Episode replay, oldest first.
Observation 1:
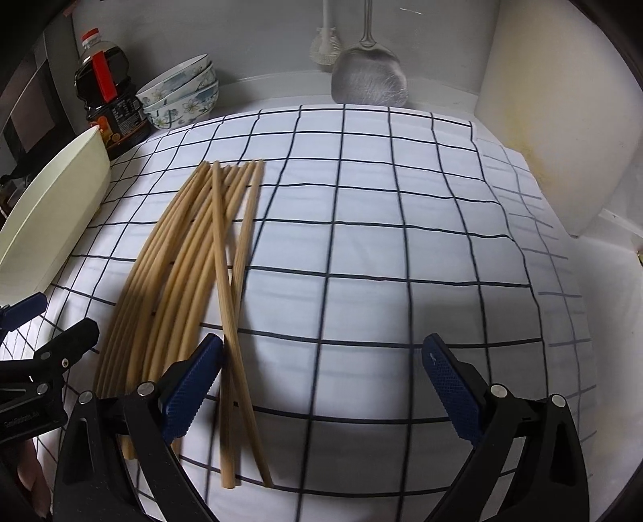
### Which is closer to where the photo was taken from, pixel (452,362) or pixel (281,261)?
pixel (452,362)

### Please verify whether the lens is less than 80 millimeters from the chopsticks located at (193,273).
No

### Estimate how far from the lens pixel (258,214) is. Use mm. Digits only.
167

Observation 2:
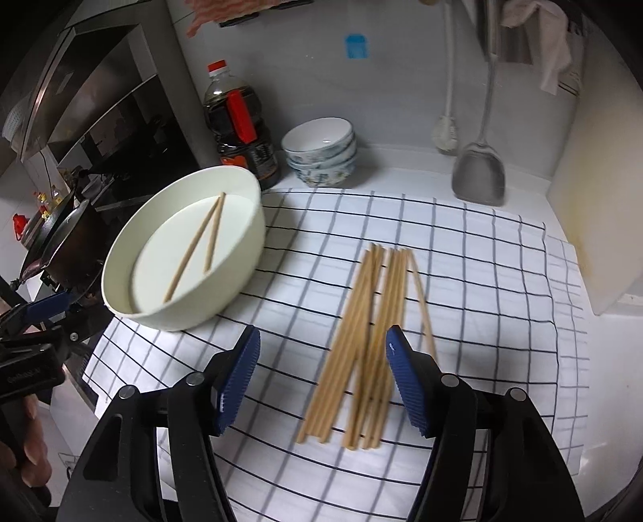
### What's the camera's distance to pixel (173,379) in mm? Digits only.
245

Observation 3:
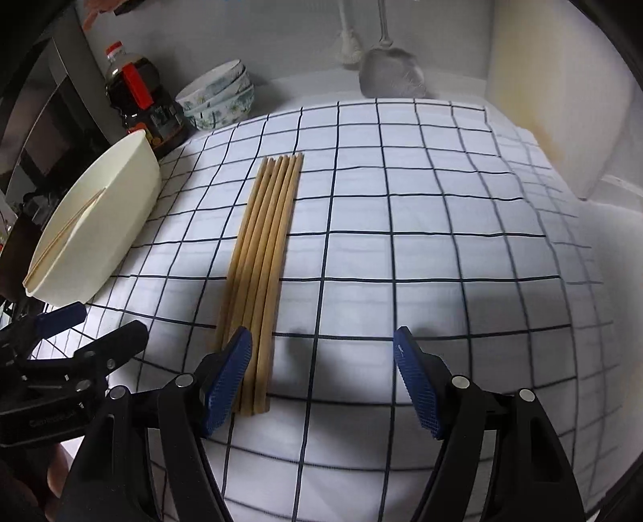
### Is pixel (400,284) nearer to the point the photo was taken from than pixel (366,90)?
Yes

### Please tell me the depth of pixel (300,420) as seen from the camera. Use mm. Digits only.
121

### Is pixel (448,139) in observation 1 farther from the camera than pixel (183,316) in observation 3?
Yes

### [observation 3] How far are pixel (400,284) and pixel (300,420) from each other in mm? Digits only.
102

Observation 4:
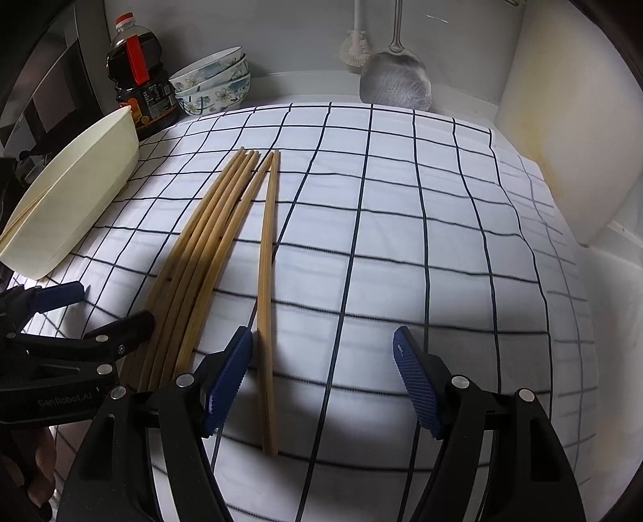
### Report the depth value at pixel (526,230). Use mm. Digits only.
155

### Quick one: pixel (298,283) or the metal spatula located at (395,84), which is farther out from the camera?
metal spatula located at (395,84)

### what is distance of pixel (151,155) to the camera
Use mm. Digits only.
243

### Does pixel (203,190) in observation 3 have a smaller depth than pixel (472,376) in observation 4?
No

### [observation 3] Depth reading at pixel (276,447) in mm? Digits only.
113

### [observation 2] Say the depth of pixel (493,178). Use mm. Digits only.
288

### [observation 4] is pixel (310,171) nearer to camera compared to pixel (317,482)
No

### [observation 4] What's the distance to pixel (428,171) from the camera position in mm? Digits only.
194

